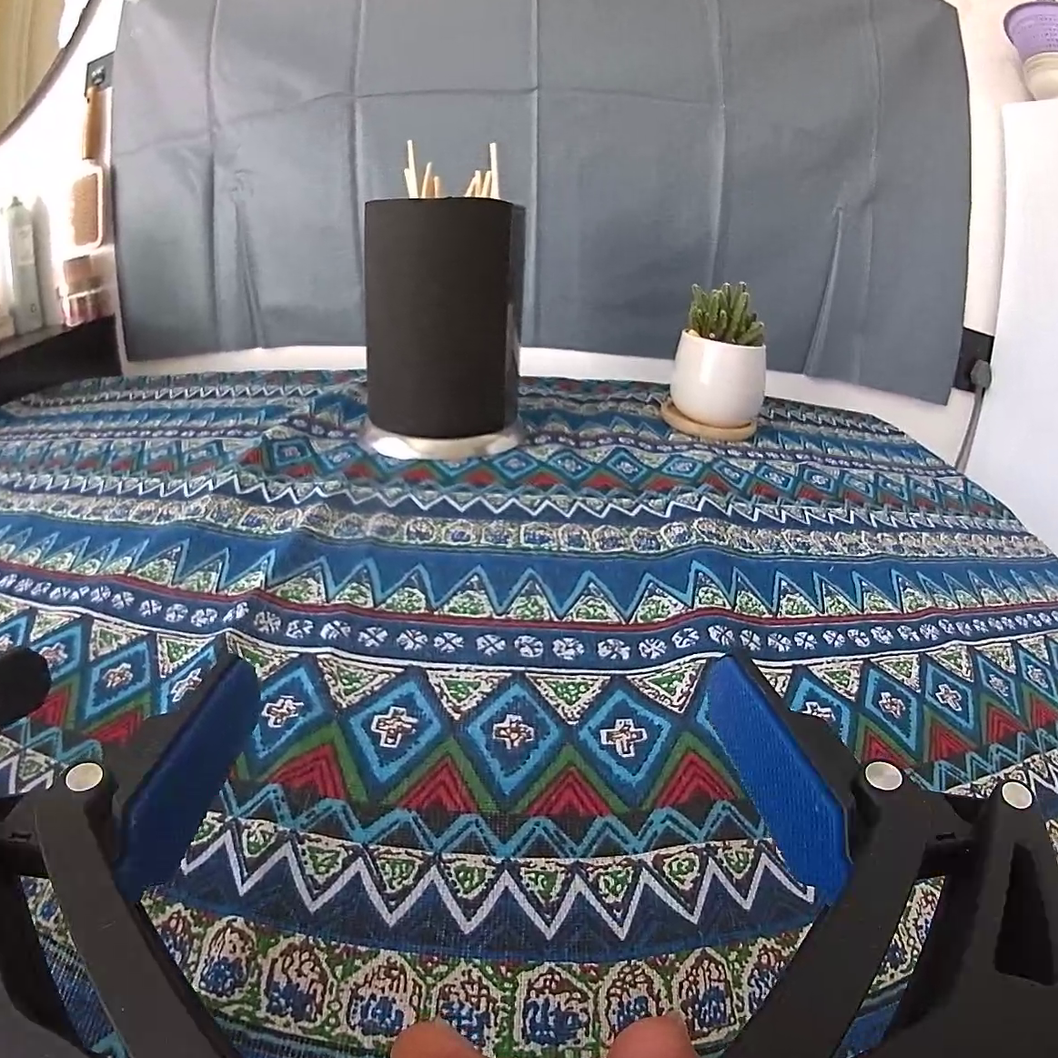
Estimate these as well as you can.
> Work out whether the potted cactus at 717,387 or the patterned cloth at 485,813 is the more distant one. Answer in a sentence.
Ranking the potted cactus at 717,387 and the patterned cloth at 485,813 by depth, the farther comes out as the potted cactus.
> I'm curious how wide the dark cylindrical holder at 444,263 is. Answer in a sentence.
The breadth of the dark cylindrical holder at 444,263 is about 9.9 centimeters.
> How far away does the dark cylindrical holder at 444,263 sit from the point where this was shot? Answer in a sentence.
The dark cylindrical holder at 444,263 is at a depth of 31.1 centimeters.
